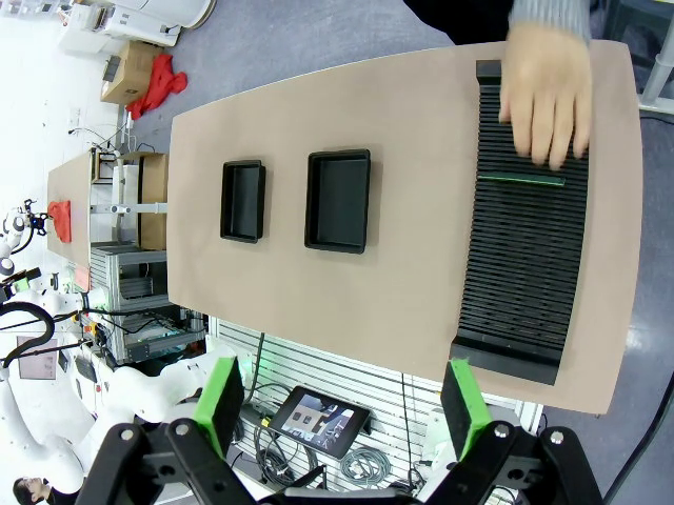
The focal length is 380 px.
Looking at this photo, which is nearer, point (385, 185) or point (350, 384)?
point (385, 185)

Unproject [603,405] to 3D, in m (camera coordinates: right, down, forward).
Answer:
(0.430, 0.228, 0.467)

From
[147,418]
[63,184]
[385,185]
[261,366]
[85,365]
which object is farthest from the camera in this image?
[85,365]

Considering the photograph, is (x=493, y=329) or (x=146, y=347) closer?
(x=493, y=329)

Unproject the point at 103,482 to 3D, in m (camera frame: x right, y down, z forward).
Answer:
(-0.057, 0.053, 0.068)

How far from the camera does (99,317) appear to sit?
1.823m

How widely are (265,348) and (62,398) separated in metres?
2.766

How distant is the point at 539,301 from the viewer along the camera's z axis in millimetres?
510

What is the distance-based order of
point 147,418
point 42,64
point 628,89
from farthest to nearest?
point 42,64 > point 147,418 > point 628,89

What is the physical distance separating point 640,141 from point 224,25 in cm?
262.5

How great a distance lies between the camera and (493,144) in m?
0.532

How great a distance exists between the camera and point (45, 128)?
8.186 feet

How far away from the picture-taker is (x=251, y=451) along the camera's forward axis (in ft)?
3.962

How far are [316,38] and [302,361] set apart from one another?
5.402ft

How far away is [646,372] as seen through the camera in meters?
1.054

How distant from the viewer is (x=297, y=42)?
1833 millimetres

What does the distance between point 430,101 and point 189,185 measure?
2.394ft

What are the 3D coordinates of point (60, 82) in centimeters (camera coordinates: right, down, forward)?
(-251.8, -165.5, 249.7)

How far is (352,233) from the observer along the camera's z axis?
0.722 m

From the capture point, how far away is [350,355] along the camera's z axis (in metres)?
0.750

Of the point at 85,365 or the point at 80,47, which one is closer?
the point at 85,365

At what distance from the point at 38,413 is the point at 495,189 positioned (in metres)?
3.597

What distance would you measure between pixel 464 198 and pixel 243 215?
532mm
